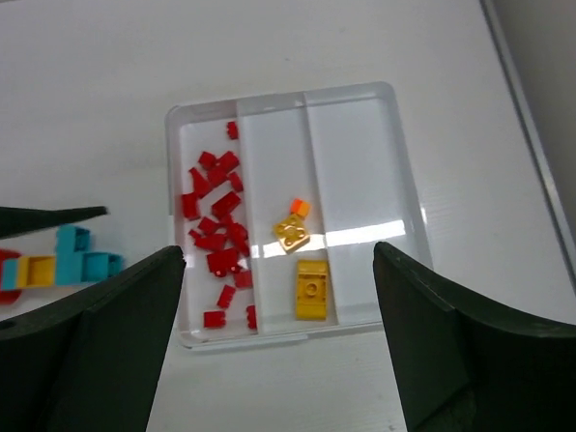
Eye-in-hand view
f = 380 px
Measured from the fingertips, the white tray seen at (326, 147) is 32.3 cm away.
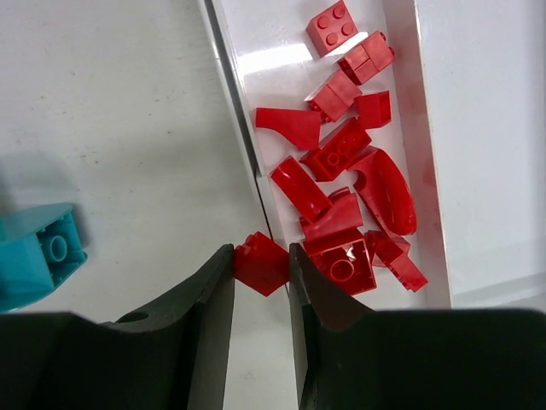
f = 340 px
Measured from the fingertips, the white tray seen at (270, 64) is 9.3 cm away.
